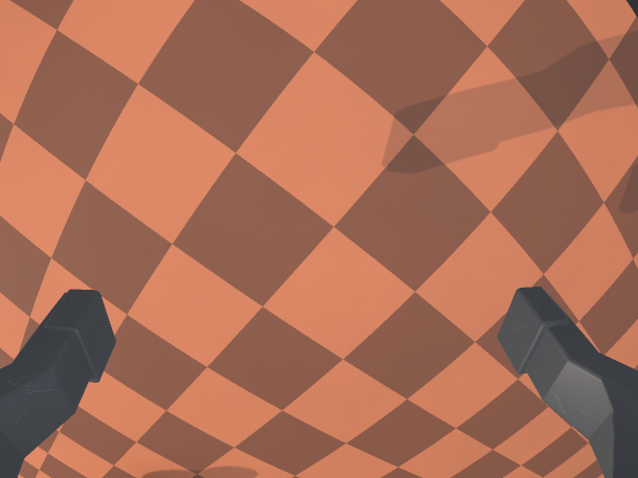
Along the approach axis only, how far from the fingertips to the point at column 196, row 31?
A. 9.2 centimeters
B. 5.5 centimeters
B. 5.5 centimeters
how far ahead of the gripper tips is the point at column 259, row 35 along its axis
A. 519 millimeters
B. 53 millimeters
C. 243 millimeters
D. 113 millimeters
B. 53 millimeters
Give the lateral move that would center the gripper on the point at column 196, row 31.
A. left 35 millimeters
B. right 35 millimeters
A. left 35 millimeters
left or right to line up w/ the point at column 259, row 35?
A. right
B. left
B. left
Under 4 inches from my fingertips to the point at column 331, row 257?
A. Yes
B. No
A. Yes
